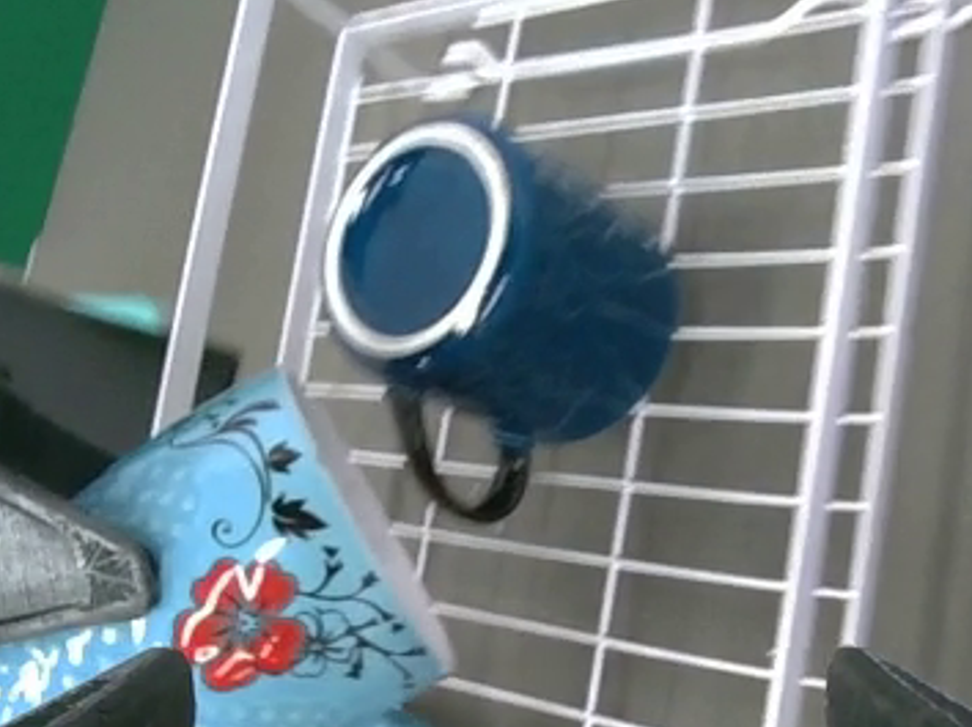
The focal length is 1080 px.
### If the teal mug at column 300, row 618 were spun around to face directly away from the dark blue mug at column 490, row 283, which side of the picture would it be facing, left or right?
left

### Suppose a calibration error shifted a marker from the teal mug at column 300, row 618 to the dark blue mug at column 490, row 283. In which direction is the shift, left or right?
right

